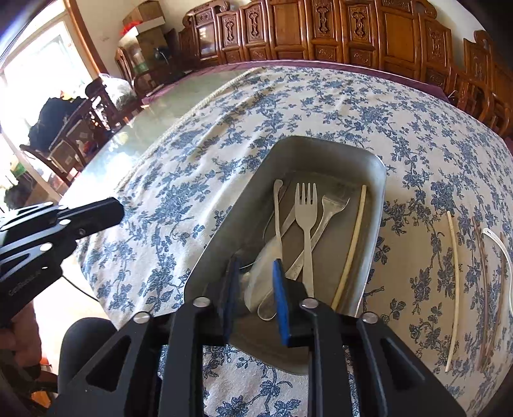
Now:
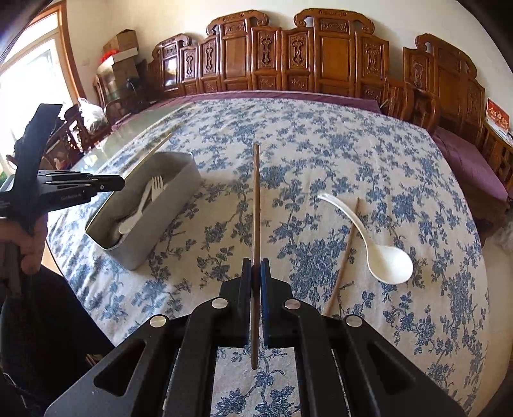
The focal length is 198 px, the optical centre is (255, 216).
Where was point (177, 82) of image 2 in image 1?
[216, 50]
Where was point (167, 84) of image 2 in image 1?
[203, 52]
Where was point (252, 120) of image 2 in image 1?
[368, 101]
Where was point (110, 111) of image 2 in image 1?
[138, 84]
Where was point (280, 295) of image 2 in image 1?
on the gripper
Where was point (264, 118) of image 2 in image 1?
[380, 101]
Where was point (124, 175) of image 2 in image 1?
[203, 164]
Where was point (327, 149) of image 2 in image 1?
[464, 162]
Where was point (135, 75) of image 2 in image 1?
[164, 45]
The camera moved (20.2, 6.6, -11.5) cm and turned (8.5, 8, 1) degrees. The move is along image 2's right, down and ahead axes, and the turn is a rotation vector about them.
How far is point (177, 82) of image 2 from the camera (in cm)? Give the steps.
Same point in image 1: (216, 50)
Lens distortion: too large to triangulate
Depth ~ 139.1 cm
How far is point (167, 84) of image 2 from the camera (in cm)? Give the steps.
Same point in image 1: (203, 52)
Lens distortion: too large to triangulate
Depth ~ 144.0 cm
